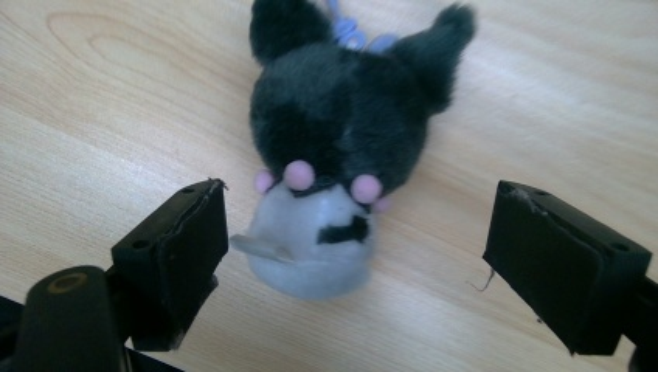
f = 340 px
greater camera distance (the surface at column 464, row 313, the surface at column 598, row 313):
surface at column 464, row 313
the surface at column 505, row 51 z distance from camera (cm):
16
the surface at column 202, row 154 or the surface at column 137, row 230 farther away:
surface at column 202, row 154
